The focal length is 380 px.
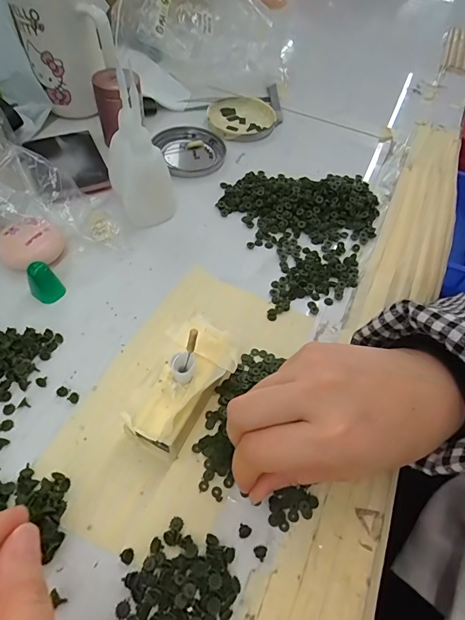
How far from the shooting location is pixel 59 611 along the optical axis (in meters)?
0.19

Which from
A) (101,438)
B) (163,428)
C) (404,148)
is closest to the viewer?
(163,428)

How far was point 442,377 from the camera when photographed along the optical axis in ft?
0.69

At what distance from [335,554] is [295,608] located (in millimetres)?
34

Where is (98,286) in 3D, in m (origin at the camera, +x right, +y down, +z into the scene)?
(-0.106, -0.018, 0.304)

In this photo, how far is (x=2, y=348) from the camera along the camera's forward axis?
9.95 inches

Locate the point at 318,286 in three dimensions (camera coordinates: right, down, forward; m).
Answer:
(0.071, -0.019, 0.317)

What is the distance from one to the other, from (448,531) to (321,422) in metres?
0.26

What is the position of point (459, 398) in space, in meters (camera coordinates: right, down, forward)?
(0.121, 0.047, 0.205)

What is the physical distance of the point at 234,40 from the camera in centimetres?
50.0

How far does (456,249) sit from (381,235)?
72.7 centimetres

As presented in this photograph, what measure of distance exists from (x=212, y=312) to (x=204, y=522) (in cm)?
14.2

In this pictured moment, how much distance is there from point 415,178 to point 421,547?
0.35m

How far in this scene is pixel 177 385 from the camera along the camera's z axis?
0.739ft

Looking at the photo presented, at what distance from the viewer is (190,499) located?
221 mm

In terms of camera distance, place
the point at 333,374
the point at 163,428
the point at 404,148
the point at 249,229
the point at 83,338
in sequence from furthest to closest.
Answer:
the point at 404,148, the point at 249,229, the point at 83,338, the point at 163,428, the point at 333,374

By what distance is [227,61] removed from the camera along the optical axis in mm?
502

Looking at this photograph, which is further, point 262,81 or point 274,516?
point 262,81

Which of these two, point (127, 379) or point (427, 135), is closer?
point (127, 379)

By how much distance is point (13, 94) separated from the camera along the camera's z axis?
0.41 m

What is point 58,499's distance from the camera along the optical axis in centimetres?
21.1

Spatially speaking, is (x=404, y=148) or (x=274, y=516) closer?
(x=274, y=516)

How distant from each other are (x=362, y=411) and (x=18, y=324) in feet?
0.79
